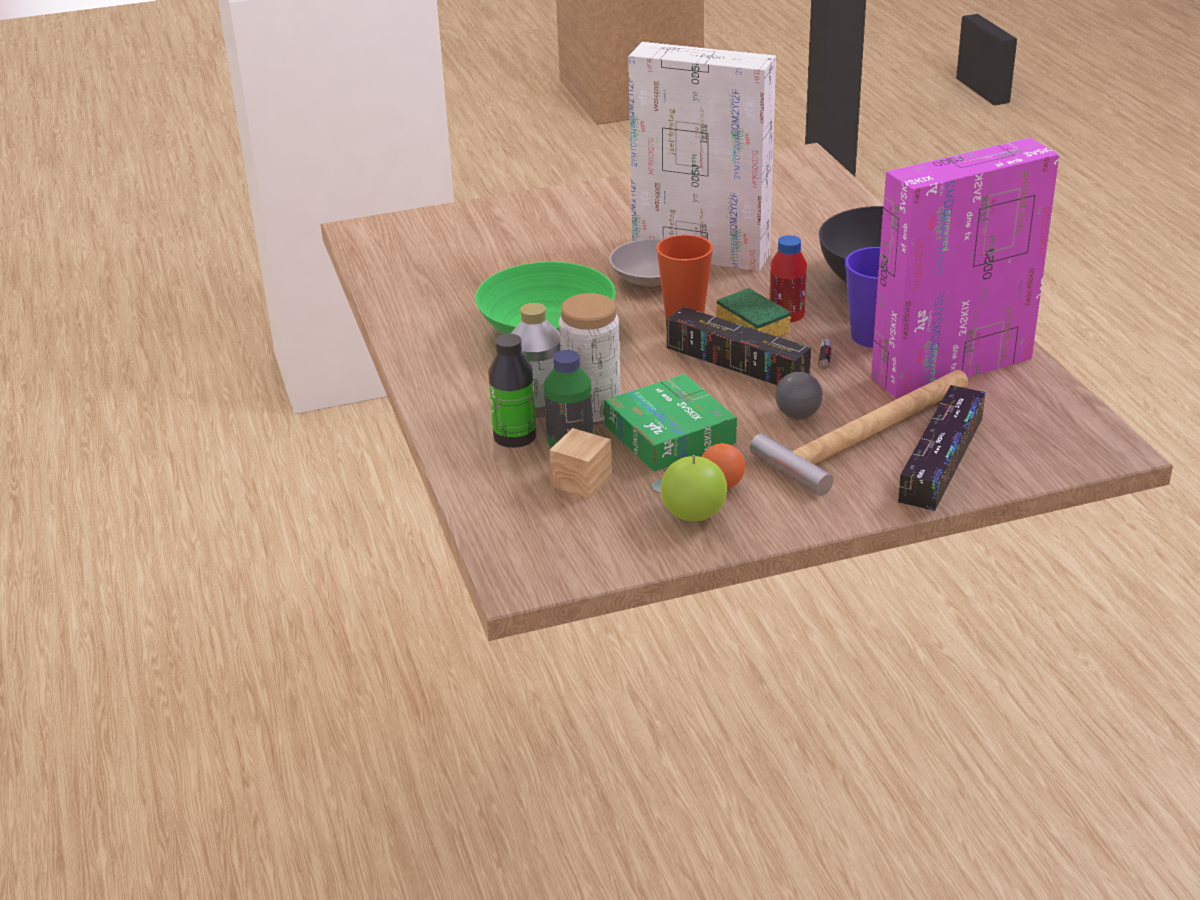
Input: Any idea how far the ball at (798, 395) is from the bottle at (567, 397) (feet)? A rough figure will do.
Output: 1 ft.
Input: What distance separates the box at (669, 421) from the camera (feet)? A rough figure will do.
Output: 6 ft.
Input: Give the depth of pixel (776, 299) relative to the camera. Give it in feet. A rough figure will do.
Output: 7 ft.
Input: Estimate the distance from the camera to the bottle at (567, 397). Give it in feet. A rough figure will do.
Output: 6 ft.
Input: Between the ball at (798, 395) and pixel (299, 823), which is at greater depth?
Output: Pixel (299, 823).
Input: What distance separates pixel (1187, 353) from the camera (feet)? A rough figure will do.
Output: 12 ft.
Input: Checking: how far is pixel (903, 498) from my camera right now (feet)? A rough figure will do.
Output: 6 ft.
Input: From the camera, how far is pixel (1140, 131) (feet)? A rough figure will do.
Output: 16 ft.
